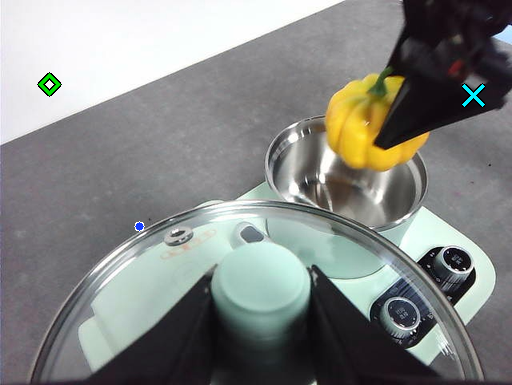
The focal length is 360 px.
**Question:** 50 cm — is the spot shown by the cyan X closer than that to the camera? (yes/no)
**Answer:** yes

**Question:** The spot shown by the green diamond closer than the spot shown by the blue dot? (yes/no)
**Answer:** no

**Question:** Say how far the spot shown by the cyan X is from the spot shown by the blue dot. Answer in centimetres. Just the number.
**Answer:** 39.8

